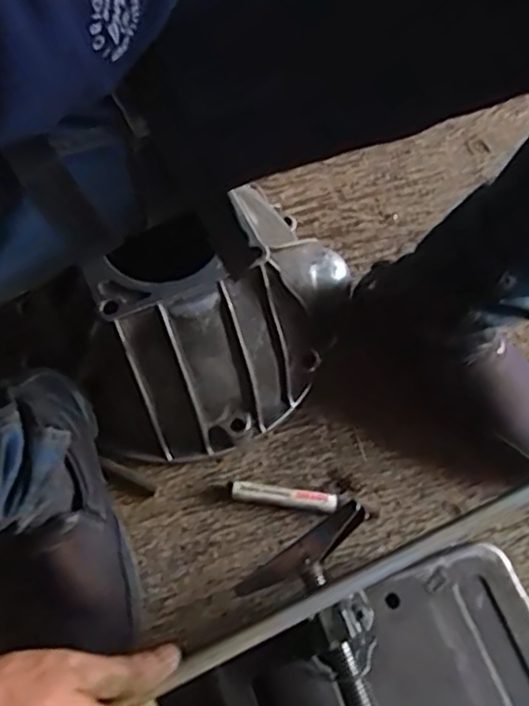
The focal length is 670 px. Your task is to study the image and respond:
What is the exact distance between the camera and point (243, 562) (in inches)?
24.77

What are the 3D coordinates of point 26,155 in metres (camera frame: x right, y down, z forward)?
(-0.116, -0.097, 0.319)

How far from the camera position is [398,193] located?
81.2 cm

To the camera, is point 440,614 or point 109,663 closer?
point 109,663

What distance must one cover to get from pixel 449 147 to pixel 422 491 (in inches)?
17.53

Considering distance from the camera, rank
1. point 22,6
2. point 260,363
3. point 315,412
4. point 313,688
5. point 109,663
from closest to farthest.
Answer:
point 22,6, point 109,663, point 313,688, point 260,363, point 315,412

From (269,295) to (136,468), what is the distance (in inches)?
8.57

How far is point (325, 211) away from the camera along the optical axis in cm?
80.0

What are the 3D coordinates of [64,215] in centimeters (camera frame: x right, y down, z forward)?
(-10.2, -7.0, 33.5)

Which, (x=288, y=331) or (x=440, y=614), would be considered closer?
(x=440, y=614)

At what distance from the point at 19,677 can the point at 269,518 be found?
0.33 meters

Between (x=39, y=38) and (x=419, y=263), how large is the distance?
44.6cm

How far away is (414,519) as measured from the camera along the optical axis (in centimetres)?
65.3

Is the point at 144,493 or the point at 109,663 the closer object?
the point at 109,663

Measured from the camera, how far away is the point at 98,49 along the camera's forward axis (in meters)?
0.28

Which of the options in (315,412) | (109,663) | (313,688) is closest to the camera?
(109,663)

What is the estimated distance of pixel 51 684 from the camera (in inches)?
13.39

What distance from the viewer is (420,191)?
0.81 meters

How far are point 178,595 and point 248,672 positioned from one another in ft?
0.38

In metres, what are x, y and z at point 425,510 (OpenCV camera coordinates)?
(0.153, 0.149, 0.655)

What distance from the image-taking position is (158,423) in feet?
2.04

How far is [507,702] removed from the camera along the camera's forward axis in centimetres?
52.8

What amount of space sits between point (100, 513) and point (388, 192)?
0.51 m
